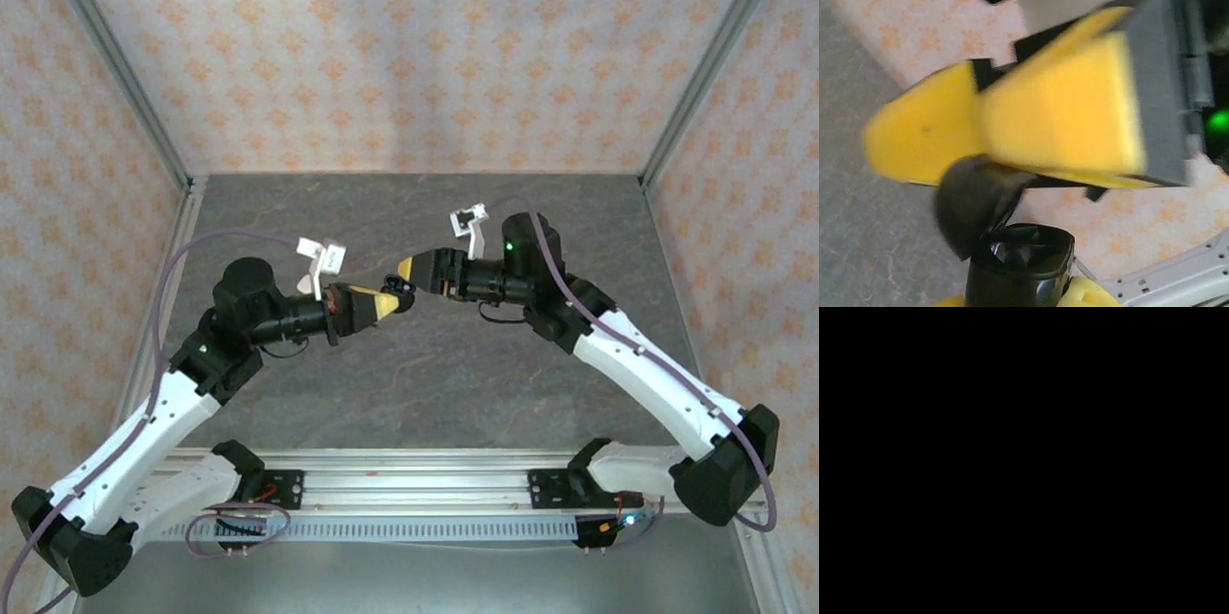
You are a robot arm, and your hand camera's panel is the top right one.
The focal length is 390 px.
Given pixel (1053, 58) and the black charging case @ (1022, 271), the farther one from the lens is pixel (1053, 58).
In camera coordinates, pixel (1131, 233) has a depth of 781mm.
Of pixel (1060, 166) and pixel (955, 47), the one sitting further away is pixel (955, 47).
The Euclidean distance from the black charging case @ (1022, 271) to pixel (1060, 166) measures 28mm.
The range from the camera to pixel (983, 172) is 80mm.
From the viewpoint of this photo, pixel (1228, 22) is 190mm away.
